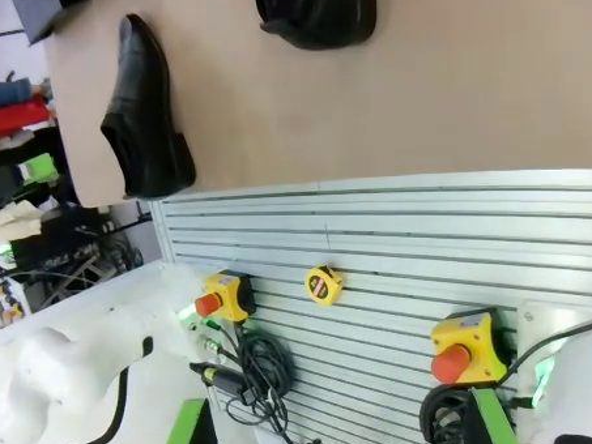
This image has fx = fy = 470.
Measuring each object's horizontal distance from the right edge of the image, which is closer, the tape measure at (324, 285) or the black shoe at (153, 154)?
The tape measure
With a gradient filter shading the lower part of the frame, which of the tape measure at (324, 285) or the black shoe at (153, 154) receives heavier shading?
The tape measure
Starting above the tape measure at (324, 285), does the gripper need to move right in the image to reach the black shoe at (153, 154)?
No
